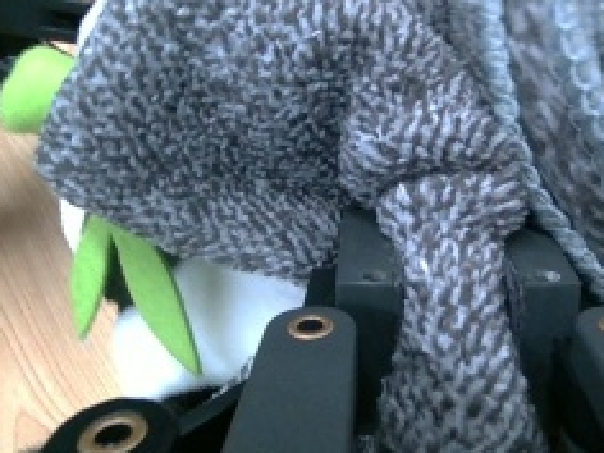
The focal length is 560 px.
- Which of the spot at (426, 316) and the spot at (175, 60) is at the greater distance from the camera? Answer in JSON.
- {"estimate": "spot at (175, 60)"}
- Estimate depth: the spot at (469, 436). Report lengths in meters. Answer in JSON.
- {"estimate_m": 0.067}
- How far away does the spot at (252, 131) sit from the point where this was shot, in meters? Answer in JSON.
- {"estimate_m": 0.111}
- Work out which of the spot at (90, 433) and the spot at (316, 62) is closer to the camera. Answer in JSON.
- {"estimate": "spot at (90, 433)"}
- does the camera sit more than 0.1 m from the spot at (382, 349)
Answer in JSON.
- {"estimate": false}
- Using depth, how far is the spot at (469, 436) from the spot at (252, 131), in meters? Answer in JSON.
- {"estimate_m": 0.070}
